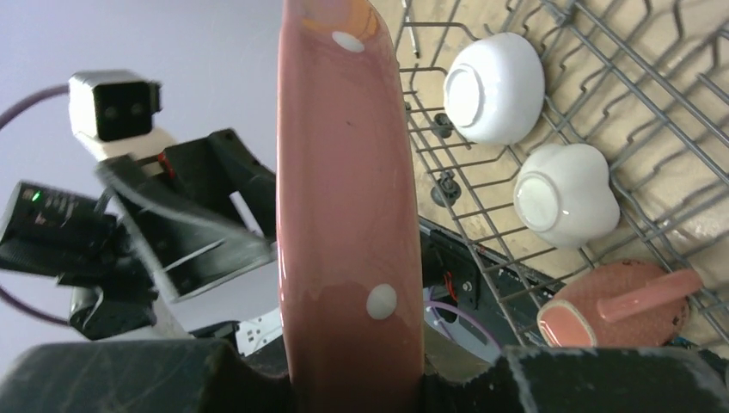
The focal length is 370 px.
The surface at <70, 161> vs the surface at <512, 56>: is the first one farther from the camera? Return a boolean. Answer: True
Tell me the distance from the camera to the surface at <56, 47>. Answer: 23.0 inches
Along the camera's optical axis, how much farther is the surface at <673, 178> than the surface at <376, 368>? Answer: 7.5 inches
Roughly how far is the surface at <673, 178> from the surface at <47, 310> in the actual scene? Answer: 35.4 inches
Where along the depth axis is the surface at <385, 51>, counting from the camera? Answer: 3.2 inches
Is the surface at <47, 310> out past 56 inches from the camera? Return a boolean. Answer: False
